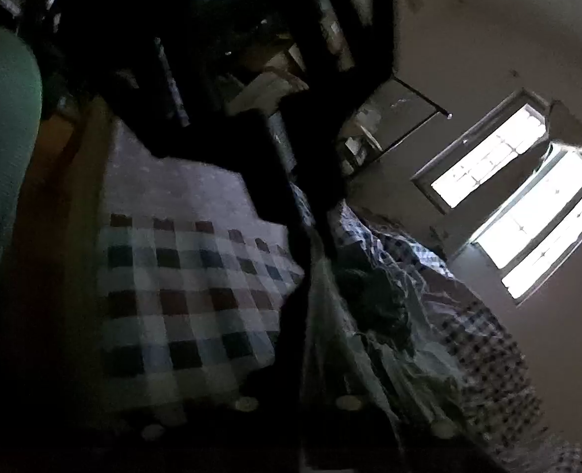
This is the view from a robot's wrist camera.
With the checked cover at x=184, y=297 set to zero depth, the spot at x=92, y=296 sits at -5.2 centimeters.
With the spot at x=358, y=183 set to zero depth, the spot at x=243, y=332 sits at -155.5 centimeters.
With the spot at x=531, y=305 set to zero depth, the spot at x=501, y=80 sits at 42.3 centimeters.
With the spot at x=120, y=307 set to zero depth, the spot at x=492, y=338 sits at 68.0 centimeters.
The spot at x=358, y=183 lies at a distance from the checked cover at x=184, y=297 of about 168.2 centimeters.
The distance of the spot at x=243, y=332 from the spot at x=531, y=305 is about 154.6 centimeters.
